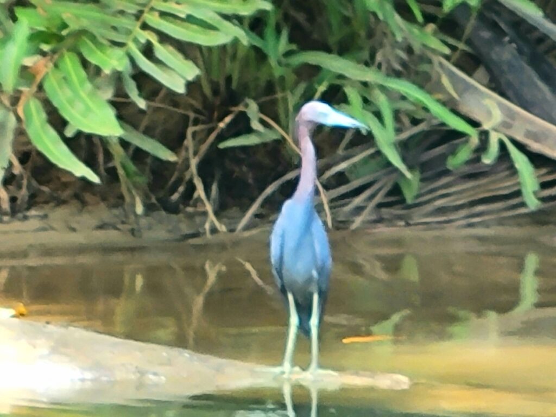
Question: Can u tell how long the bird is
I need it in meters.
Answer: Around 0.48 m long.

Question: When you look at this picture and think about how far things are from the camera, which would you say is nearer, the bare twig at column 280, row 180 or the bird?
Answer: Closer: the bird

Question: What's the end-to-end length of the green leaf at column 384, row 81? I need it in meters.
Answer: Around 0.46 m long.

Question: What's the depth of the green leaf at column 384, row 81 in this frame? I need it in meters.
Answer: 3.13 m.

